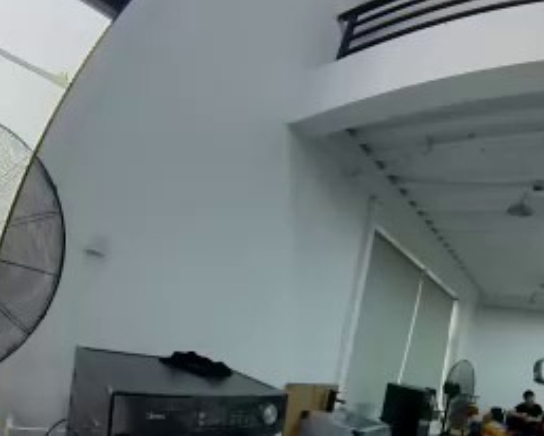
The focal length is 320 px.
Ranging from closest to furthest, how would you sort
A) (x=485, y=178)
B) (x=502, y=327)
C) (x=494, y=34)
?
(x=494, y=34), (x=485, y=178), (x=502, y=327)

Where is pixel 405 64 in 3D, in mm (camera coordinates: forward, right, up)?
(1713, 711, 906)

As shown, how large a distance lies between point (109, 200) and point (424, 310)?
4133mm

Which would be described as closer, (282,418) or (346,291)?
(282,418)

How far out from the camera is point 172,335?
160.9 cm

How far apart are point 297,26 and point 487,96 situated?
5.132 ft

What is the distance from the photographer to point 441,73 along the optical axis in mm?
1498

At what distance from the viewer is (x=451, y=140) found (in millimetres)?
2242

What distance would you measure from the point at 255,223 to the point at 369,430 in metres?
1.58

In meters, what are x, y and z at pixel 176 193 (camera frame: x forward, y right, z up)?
(1.721, -0.493, 0.133)

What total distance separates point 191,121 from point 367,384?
2.95 m

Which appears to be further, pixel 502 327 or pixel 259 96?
pixel 502 327

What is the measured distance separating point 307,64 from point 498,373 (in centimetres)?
557.9

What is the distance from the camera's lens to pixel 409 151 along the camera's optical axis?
256.5cm

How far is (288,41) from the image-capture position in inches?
92.67

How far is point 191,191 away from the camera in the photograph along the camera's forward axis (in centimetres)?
177.8

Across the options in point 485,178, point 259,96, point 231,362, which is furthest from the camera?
point 485,178

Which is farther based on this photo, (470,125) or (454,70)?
(470,125)

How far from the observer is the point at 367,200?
2.94 metres

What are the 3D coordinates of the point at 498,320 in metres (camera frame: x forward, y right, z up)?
(4.669, 4.075, -1.726)

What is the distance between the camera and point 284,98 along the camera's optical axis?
2.30 meters

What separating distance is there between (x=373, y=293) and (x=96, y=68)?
2932 millimetres

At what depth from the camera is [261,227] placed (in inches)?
81.56
